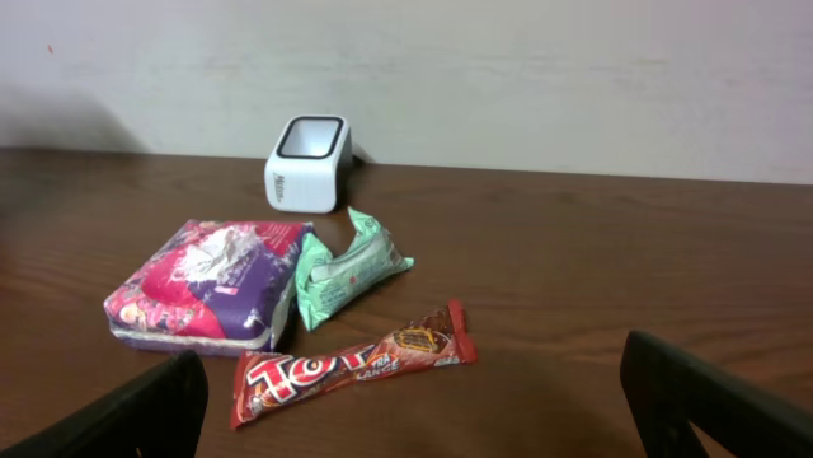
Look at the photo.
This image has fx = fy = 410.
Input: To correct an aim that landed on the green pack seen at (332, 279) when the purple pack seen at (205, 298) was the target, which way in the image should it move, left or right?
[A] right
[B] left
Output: [B]
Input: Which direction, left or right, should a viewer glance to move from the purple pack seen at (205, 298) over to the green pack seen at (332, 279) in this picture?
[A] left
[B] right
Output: [B]
